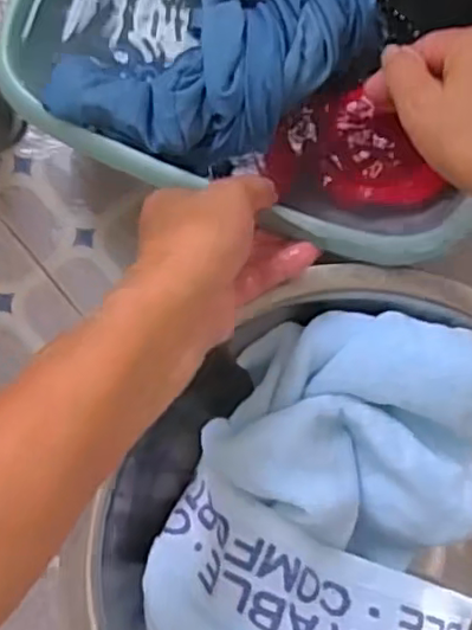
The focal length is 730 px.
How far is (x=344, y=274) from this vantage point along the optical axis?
1.435ft

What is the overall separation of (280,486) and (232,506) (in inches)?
1.42

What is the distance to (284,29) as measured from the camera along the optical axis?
40.5cm

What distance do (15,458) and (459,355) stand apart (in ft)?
0.848

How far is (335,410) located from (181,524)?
0.125 metres

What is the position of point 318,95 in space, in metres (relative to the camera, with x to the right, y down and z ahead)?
(0.050, -0.132, 0.427)

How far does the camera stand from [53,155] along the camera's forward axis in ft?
1.757

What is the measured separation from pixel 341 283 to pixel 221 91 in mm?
134

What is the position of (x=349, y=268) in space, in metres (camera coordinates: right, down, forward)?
(0.068, -0.028, 0.436)

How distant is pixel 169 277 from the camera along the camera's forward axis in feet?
1.039

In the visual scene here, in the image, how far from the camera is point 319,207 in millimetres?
422

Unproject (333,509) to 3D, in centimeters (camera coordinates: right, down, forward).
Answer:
(5.6, 11.1, 42.9)

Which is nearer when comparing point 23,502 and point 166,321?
point 23,502

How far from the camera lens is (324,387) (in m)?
0.436

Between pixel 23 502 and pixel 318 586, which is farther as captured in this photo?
pixel 318 586

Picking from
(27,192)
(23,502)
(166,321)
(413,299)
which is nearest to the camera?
(23,502)

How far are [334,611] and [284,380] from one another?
0.451 feet

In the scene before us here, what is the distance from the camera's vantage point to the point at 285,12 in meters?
0.408

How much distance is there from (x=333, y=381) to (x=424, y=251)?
9.3 cm

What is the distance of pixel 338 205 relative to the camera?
418mm

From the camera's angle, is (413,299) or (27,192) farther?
(27,192)

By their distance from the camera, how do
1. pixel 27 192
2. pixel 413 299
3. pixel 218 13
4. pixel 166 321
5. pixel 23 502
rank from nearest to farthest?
pixel 23 502, pixel 166 321, pixel 218 13, pixel 413 299, pixel 27 192

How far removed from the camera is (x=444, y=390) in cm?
42.8
